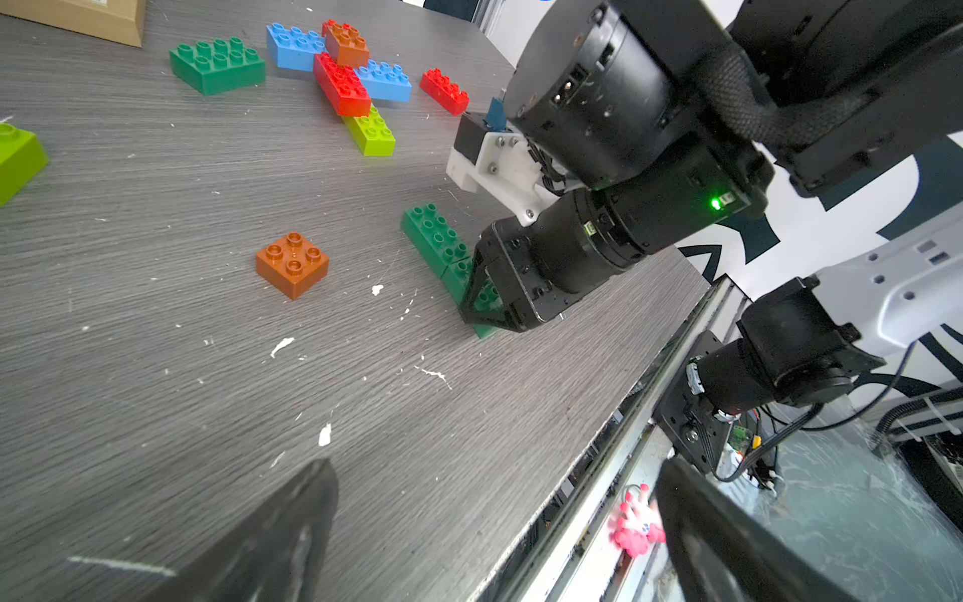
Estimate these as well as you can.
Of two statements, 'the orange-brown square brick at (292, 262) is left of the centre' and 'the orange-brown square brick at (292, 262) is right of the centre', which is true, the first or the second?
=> the first
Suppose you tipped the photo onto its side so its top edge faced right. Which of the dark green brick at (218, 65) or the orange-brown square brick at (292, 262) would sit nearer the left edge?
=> the orange-brown square brick
